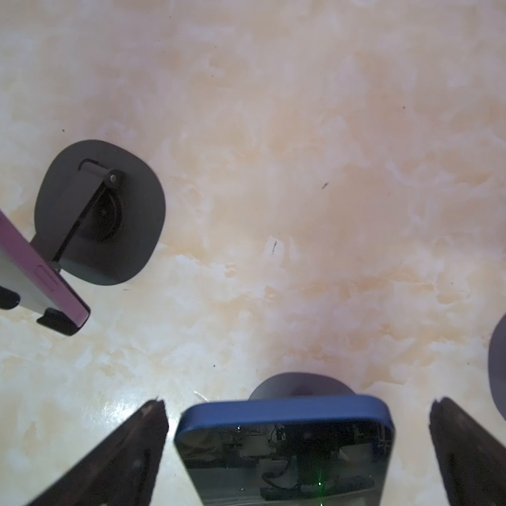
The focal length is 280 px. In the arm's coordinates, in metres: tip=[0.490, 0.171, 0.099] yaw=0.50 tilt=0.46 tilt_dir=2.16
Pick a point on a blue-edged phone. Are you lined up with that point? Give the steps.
Blue-edged phone: pixel (297, 450)
Where the gripper would land: (292, 416)
Offset right in the image ≈ 0.001 m
Offset up in the image ≈ -0.010 m
Image right, in the arm's axes = (cos(yaw), sin(yaw)) = (cos(0.50), sin(0.50)) = (0.878, 0.479)
Image up, in the arm's axes = (-sin(yaw), cos(yaw)) = (-0.479, 0.878)
Move = offset right · image right + offset up · image up = 0.001 · (0.878, 0.479) + (-0.010) · (-0.479, 0.878) = (0.006, -0.008) m
Target = tip + move = (0.490, 0.171) + (0.006, -0.008) = (0.496, 0.163) m
Distance to move = √(0.006² + (-0.008)²) = 0.010 m
Lined up (within 0.02 m)? 0.010 < 0.02, so yes
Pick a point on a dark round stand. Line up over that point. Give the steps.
Dark round stand: pixel (100, 208)
Where the gripper would land: (292, 416)
Offset right in the image ≈ -0.121 m
Offset up in the image ≈ 0.076 m
Image right, in the arm's axes = (cos(yaw), sin(yaw)) = (cos(0.50), sin(0.50)) = (0.878, 0.479)
Image up, in the arm's axes = (-sin(yaw), cos(yaw)) = (-0.479, 0.878)
Move = offset right · image right + offset up · image up = -0.121 · (0.878, 0.479) + 0.076 · (-0.479, 0.878) = (-0.143, 0.009) m
Target = tip + move = (0.490, 0.171) + (-0.143, 0.009) = (0.347, 0.180) m
Distance to move = √((-0.143)² + 0.009²) = 0.143 m
Lined up to begin with (within 0.02 m)? 0.143 ≥ 0.02, so no
